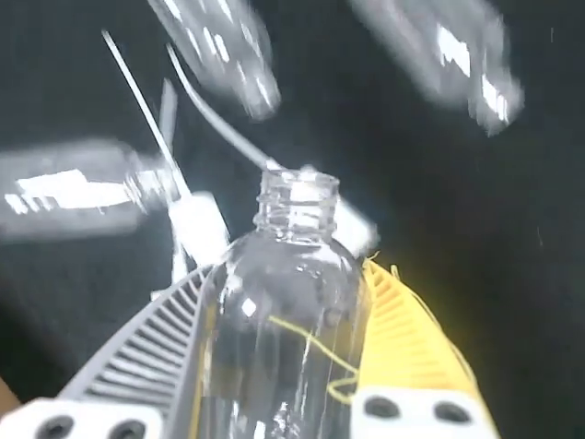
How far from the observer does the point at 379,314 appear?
109mm

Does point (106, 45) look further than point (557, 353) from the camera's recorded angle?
Yes

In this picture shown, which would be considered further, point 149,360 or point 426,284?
point 426,284

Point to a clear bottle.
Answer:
(293, 313)

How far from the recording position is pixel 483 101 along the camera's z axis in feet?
0.73

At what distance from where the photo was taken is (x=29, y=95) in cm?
28.6

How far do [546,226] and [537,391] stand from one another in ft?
0.24

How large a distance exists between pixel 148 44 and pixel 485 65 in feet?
0.68

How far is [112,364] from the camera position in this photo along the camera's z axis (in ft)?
0.28

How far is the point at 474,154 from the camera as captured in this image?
0.21 metres

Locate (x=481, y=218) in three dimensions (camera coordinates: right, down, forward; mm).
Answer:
(91, -1, 205)

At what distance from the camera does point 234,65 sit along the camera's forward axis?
0.26 m

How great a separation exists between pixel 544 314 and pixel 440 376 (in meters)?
0.13

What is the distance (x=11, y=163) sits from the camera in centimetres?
27.1

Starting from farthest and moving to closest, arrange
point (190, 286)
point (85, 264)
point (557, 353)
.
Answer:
1. point (85, 264)
2. point (557, 353)
3. point (190, 286)

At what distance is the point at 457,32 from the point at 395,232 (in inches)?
4.75

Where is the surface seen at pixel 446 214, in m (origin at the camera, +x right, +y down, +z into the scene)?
(0.075, -0.003, 0.208)

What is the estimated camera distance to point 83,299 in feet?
0.76
